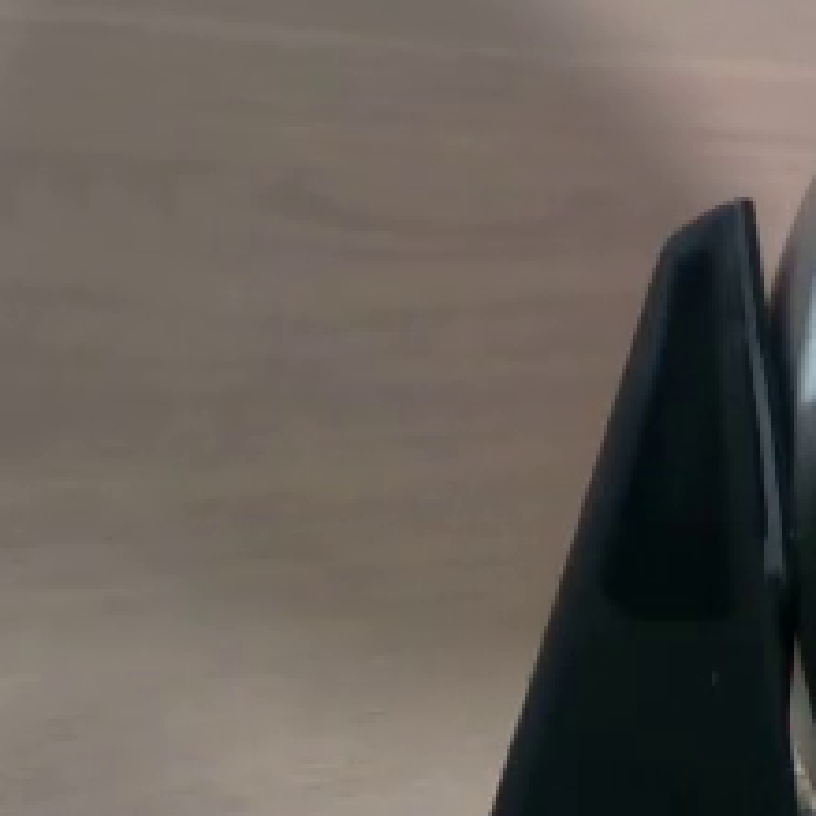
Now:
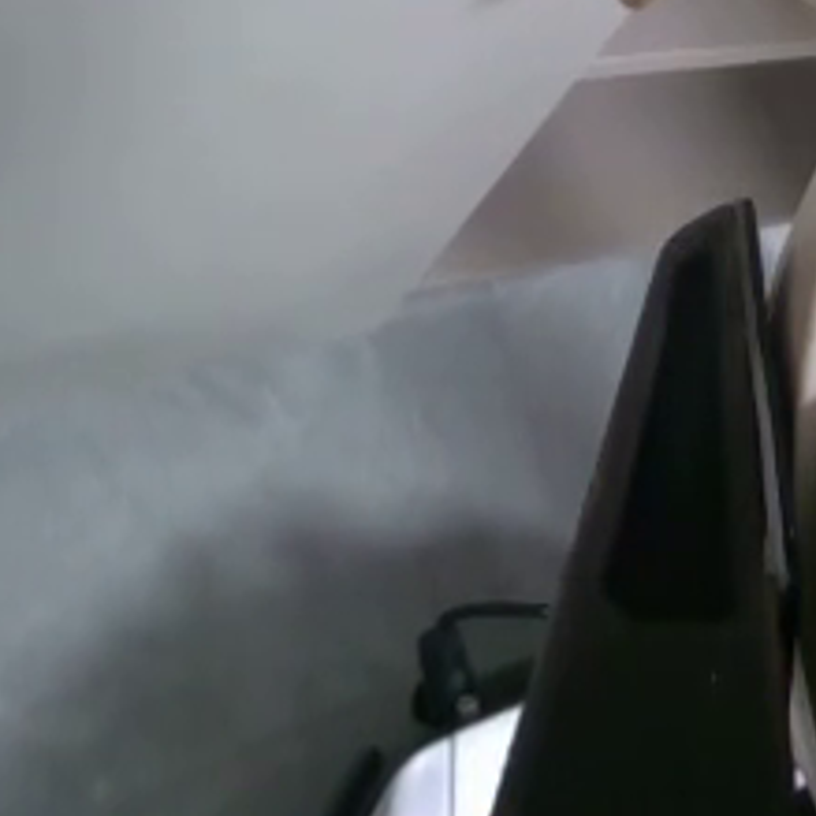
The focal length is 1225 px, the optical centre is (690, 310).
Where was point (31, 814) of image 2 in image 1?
out of view
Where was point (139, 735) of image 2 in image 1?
out of view
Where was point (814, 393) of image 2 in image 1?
on the gripper
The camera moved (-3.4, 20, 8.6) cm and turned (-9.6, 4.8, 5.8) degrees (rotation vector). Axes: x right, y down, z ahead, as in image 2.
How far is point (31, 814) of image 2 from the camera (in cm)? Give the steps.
Match in image 1: out of view, so can't triangulate
Depth ~ 65.7 cm
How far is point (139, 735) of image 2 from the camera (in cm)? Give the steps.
Match in image 1: out of view, so can't triangulate
Depth ~ 69.1 cm
